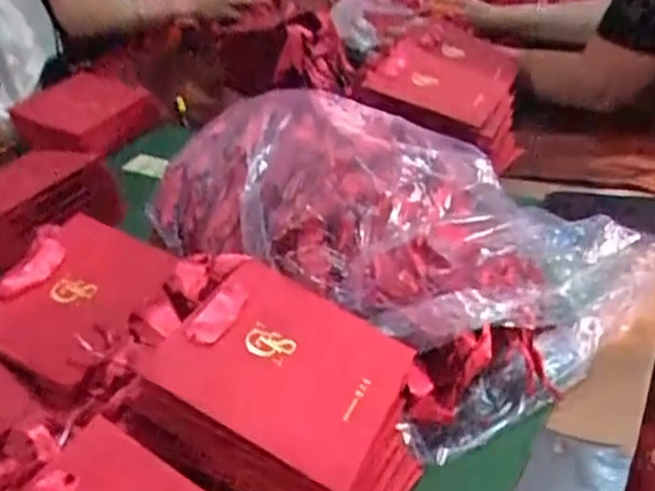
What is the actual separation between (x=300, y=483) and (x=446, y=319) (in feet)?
0.563

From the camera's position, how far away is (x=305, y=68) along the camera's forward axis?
46.15 inches

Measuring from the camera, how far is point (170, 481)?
1.374 ft

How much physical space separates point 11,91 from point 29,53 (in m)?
0.135

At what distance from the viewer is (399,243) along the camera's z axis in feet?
1.784

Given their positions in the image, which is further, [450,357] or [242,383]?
[450,357]

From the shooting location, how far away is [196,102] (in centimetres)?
119.8

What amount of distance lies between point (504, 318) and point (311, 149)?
0.730ft

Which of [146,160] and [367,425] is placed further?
[146,160]

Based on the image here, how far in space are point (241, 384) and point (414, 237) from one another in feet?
0.564

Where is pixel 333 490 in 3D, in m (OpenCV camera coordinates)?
(0.004, 0.138, 0.416)

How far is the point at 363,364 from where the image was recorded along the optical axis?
49.1cm

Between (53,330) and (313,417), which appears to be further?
(53,330)

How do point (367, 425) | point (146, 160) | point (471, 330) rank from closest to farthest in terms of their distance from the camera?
point (367, 425)
point (471, 330)
point (146, 160)

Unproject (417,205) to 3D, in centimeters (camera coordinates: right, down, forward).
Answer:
(6.8, -3.0, 55.9)

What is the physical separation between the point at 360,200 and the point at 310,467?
21.8 cm

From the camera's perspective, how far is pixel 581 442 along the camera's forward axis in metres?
0.534

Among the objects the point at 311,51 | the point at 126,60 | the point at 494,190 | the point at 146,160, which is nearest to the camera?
the point at 494,190

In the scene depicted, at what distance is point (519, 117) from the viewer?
37.51 inches

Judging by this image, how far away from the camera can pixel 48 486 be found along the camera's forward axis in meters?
0.404

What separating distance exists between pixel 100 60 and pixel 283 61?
0.549 metres

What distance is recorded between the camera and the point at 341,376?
47.9 centimetres

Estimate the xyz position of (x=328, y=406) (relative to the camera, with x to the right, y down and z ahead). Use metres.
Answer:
(0.001, 0.100, 0.461)
